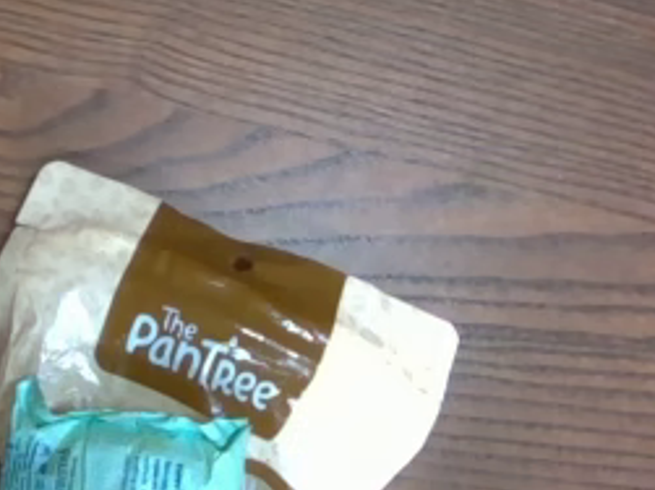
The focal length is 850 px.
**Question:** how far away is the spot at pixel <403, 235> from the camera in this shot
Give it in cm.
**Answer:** It's 32.8 cm away.

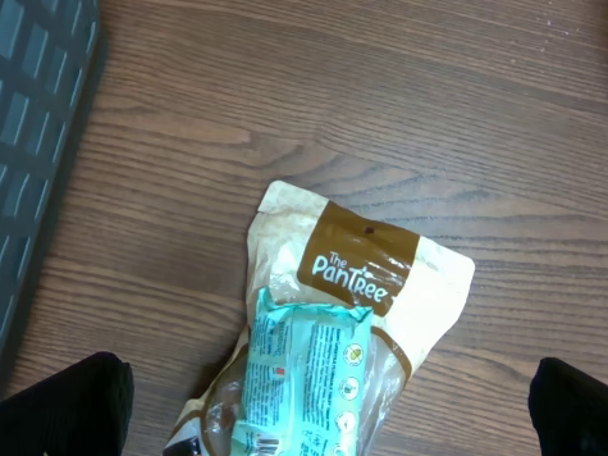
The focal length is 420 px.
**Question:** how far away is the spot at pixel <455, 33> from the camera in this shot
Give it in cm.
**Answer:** It's 32.1 cm away.

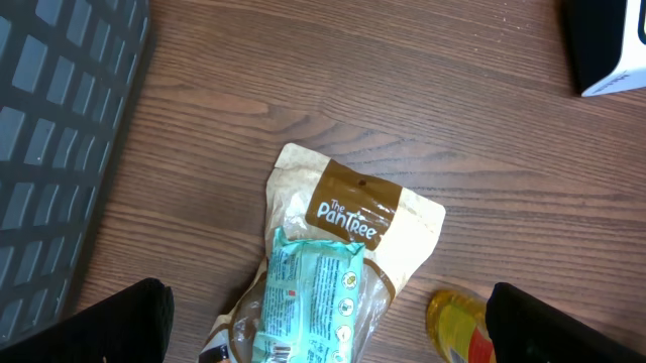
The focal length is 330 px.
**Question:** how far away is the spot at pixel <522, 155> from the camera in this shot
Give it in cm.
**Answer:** It's 32.2 cm away.

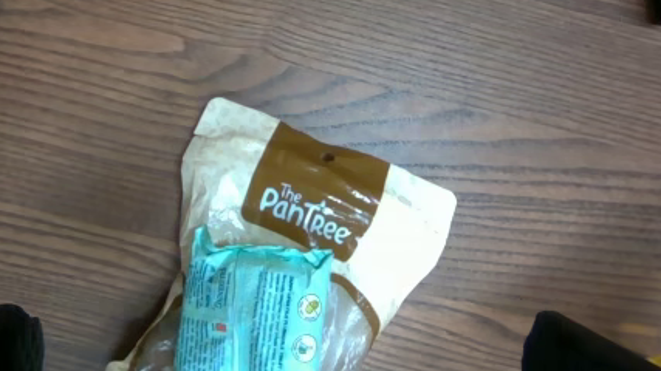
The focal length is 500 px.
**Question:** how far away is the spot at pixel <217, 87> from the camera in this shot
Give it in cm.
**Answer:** It's 30.0 cm away.

